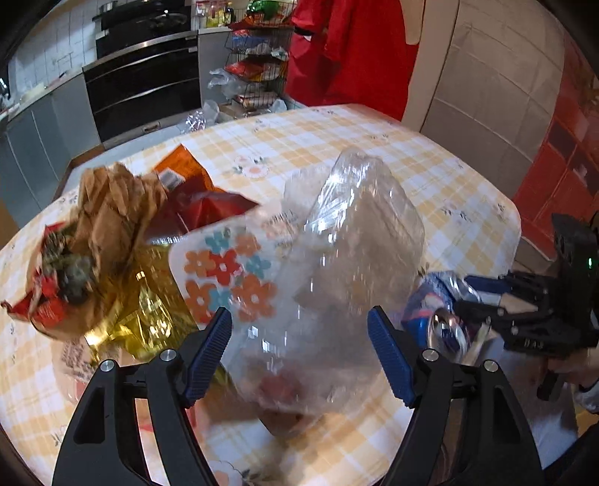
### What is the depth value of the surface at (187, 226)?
181mm.

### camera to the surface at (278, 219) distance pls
179mm.

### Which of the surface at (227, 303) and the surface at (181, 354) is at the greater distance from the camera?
The surface at (227, 303).

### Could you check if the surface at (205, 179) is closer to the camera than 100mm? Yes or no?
No.

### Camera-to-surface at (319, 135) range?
422mm.

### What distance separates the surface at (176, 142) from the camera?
371mm.

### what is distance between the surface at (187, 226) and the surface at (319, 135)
346mm.

